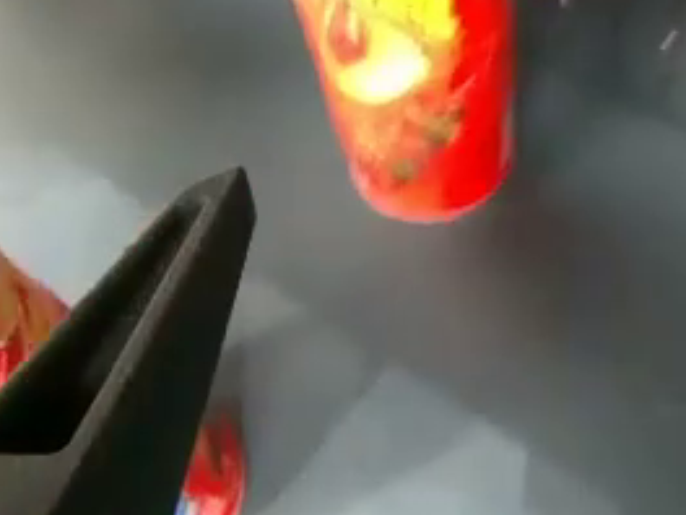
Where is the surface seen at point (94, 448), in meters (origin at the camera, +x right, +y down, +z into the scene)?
(-0.022, 0.017, 0.083)

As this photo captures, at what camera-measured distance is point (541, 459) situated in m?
0.307

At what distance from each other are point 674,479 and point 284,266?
17.8 cm

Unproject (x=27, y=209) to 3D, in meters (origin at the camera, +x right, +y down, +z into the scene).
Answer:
(-0.137, -0.022, 0.416)

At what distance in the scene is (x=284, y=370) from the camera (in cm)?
34.7

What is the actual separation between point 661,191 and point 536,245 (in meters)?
0.060

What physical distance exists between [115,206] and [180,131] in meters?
0.047

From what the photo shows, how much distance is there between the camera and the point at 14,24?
487 millimetres

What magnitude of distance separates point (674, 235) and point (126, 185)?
0.245m

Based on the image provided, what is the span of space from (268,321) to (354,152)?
0.076 meters

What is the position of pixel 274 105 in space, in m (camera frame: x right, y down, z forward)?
(-0.031, -0.072, 0.418)

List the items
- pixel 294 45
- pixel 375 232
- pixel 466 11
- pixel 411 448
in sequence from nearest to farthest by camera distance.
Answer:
1. pixel 466 11
2. pixel 411 448
3. pixel 375 232
4. pixel 294 45

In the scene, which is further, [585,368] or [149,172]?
[149,172]

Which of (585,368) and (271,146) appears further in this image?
(271,146)

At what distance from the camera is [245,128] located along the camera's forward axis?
0.414 meters

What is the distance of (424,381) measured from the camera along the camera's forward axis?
0.332 m

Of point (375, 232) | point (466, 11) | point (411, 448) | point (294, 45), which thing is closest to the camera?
point (466, 11)

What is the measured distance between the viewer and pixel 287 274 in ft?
1.209

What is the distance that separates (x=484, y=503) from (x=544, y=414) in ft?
0.129

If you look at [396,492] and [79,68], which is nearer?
[396,492]

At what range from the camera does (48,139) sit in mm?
438

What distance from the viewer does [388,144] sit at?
32.2cm

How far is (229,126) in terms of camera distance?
0.417m
